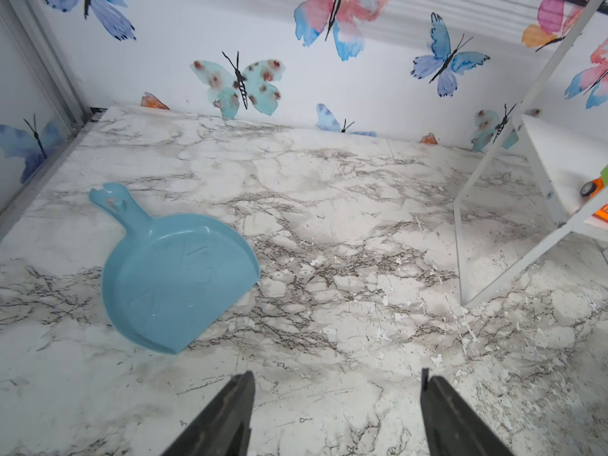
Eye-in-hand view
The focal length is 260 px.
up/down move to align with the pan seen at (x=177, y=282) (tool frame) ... down by 8.3 cm
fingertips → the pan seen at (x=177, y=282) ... 25.9 cm
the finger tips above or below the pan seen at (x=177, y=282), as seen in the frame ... below
